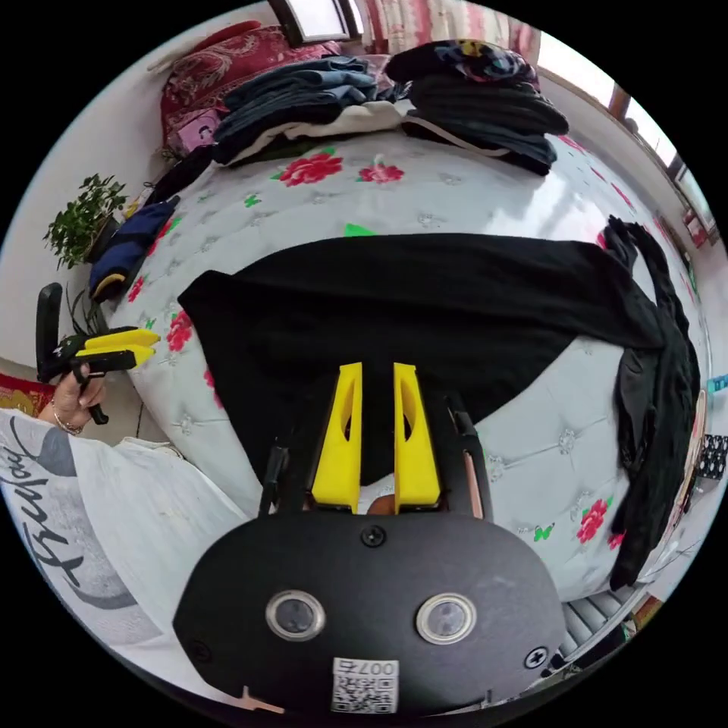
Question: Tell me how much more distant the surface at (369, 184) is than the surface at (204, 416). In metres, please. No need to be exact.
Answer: 0.05 metres

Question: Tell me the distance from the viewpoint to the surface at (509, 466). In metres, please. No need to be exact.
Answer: 0.19 metres

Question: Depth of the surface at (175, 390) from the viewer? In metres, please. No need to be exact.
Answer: 0.26 metres

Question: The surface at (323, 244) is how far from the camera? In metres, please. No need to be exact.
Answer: 0.27 metres

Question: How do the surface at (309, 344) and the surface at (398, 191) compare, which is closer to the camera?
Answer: the surface at (309, 344)

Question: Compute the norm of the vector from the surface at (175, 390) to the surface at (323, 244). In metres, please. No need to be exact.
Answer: 0.32 metres

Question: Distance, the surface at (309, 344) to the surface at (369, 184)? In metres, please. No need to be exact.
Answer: 0.32 metres

